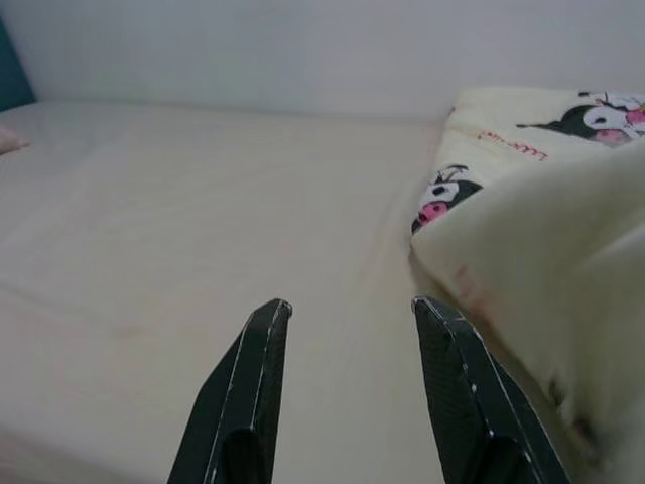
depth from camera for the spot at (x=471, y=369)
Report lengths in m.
0.077 meters
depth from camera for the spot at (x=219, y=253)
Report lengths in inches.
22.6 inches
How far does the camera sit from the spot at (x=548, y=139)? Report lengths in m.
0.712 meters
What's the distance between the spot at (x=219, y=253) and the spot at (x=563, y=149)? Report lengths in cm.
58.0 centimeters
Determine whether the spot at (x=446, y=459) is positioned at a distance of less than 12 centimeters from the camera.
yes
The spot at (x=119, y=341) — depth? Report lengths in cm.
45.2 centimeters
